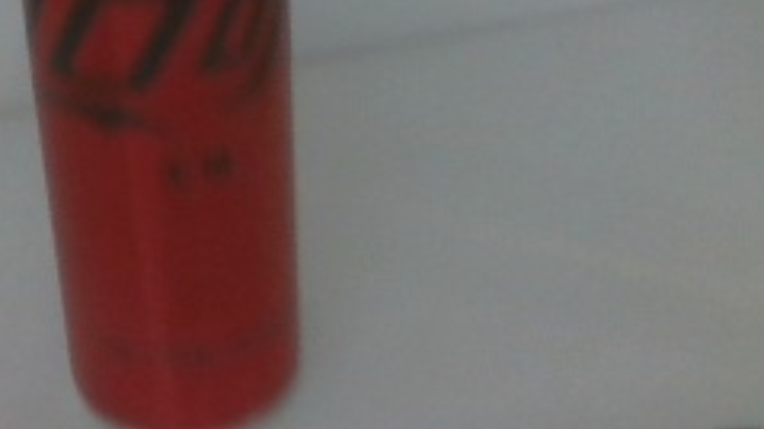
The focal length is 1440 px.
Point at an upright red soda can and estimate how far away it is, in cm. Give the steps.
Position in the image: (155, 88)
Endpoints: (32, 95), (287, 86)
Span in the image = √((287 − 32)² + (95 − 86)²) = 255 px
Actual span ≈ 5.2 cm
Depth = focal length × actual span / span in the image = 1440 × 5.2 / 255 = 29.4 cm
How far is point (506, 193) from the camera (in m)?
0.422
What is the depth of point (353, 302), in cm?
38.1
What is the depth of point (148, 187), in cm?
29.2
